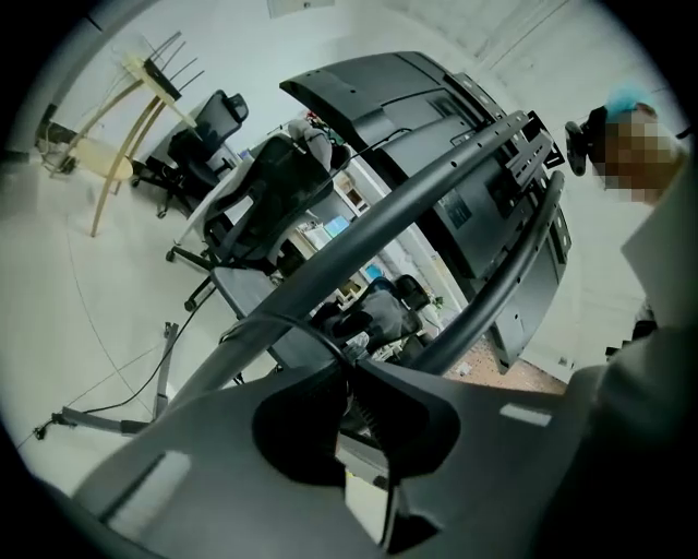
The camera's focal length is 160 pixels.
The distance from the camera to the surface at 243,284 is 28.0 cm.
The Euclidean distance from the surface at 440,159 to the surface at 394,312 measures 108.5 cm.
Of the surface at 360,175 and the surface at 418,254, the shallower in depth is the surface at 360,175.
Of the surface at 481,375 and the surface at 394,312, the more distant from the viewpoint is the surface at 481,375.
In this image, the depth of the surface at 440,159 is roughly 18.3 cm.
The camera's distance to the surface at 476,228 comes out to 28.9 cm.
